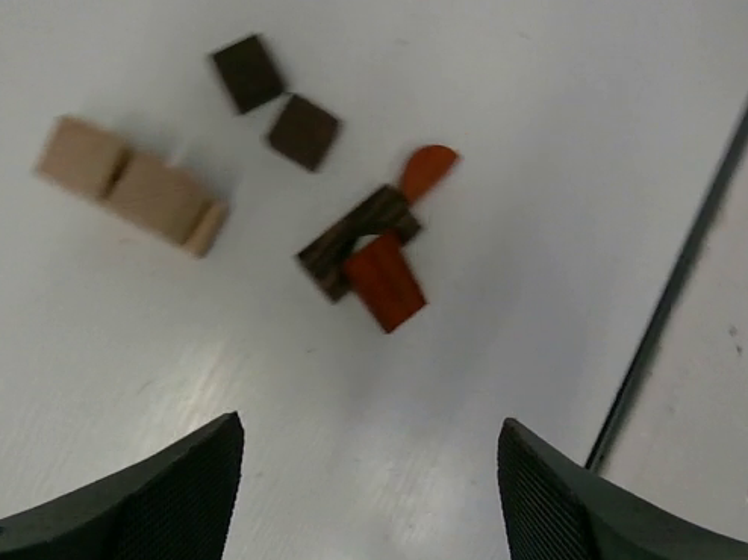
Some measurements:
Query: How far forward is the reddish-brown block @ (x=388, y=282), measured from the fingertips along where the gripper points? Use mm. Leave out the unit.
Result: 138
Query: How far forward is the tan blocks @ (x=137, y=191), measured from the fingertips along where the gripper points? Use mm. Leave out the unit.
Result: 140
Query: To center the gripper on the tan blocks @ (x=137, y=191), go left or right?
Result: left
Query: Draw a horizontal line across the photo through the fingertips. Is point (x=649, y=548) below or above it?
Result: below
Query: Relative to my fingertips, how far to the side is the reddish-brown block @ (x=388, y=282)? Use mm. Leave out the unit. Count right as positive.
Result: +3
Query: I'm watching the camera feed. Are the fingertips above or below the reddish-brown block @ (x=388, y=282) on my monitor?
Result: below
